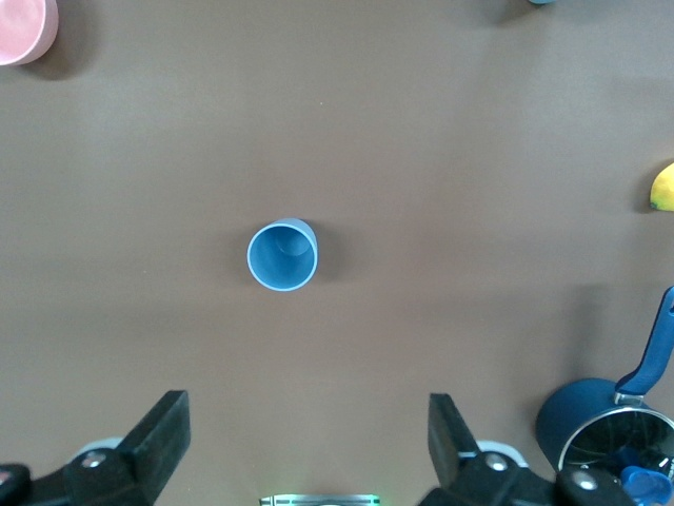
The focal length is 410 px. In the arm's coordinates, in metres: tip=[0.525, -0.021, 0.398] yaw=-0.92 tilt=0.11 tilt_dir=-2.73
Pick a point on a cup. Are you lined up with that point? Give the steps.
Cup: at (284, 248)
Spot straight below the gripper: (335, 234)
Error right in the image ≈ -0.069 m
Error up in the image ≈ -0.016 m
Image right, in the arm's axes = (cos(yaw), sin(yaw)) = (cos(-0.92), sin(-0.92)) = (0.606, -0.796)
Image up, in the arm's axes = (-sin(yaw), cos(yaw)) = (0.796, 0.606)
Move = error right × image right + error up × image up = -0.069 × (0.606, -0.796) + (-0.016) × (0.796, 0.606) = (-0.055, 0.045) m
Goal = tip + move = (0.525, -0.021) + (-0.055, 0.045) = (0.470, 0.024) m
Length of the move = √((-0.055)² + 0.045²) = 0.071 m
Lined up (within 0.02 m)? 0.071 ≥ 0.02, so no
